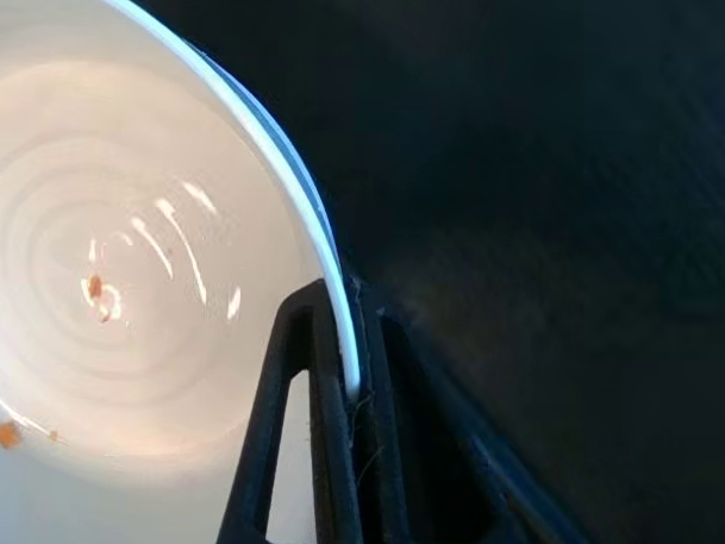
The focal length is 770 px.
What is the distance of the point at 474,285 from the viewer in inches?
8.48

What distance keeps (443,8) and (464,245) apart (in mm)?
61

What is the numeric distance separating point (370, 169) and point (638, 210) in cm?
6.9

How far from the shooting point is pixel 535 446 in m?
0.223

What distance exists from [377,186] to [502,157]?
0.033 meters

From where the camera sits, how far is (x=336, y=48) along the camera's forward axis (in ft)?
0.680

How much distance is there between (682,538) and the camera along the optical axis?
0.221m

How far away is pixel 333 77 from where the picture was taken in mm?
209

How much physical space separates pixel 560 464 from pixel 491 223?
0.239ft

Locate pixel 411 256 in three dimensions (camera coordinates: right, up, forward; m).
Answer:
(0.013, 0.004, 0.216)

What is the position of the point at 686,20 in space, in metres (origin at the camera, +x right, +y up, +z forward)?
(0.075, 0.058, 0.193)

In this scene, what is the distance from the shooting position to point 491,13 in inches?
7.85

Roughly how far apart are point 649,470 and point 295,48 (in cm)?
15.1

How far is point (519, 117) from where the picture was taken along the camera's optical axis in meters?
0.204

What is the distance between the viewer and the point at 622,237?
206 mm

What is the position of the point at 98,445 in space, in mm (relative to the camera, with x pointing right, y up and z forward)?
(-60, -39, 165)

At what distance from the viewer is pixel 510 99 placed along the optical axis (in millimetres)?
203

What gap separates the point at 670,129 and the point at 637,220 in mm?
23
